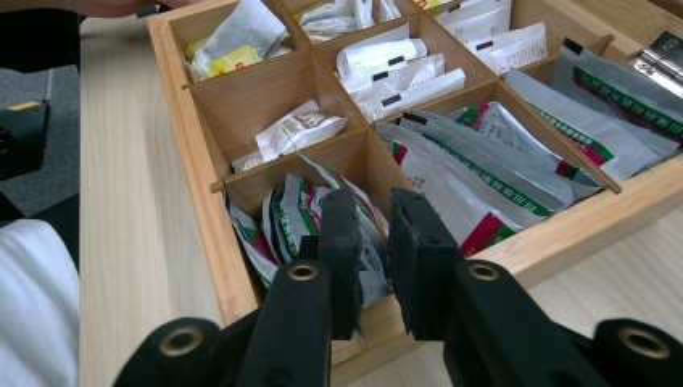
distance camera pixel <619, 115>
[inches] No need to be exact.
6in
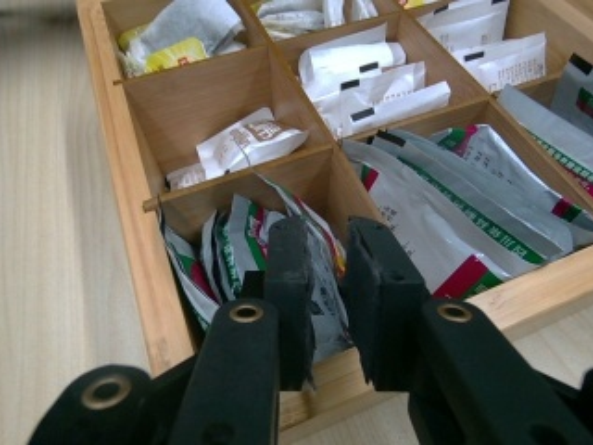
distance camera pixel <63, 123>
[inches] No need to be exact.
10in
